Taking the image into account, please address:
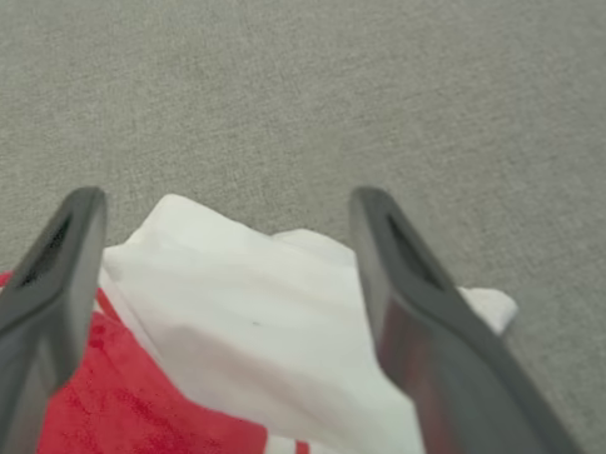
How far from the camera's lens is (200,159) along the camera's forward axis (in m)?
0.27

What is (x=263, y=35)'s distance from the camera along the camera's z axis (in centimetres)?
31.4

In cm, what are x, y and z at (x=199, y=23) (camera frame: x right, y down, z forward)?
(-5.7, -11.4, 32.7)

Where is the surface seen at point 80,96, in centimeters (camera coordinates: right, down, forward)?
(-11.6, -6.8, 30.3)

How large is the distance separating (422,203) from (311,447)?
0.342 ft

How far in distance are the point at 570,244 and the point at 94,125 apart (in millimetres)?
212

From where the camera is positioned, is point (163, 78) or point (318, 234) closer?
point (318, 234)

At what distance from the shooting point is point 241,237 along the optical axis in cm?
23.1

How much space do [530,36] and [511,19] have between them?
0.62 inches

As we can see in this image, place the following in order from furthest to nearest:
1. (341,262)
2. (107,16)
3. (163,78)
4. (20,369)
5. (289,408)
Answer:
1. (107,16)
2. (163,78)
3. (341,262)
4. (289,408)
5. (20,369)

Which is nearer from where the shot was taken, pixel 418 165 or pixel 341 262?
pixel 341 262

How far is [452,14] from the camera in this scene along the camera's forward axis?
307 millimetres

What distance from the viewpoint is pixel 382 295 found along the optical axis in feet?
0.30

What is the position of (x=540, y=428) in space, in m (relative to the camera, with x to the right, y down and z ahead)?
(0.026, 0.022, 0.073)

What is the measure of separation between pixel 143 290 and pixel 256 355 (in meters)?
0.05

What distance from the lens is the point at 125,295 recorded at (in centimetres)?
21.2

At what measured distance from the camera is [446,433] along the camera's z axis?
75 millimetres

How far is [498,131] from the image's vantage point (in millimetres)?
261

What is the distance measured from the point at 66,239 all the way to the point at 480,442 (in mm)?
61

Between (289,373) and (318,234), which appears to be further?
(318,234)

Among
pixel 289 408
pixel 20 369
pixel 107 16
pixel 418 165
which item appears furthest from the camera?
pixel 107 16

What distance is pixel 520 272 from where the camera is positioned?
0.738ft

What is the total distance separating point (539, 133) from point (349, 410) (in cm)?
13.9
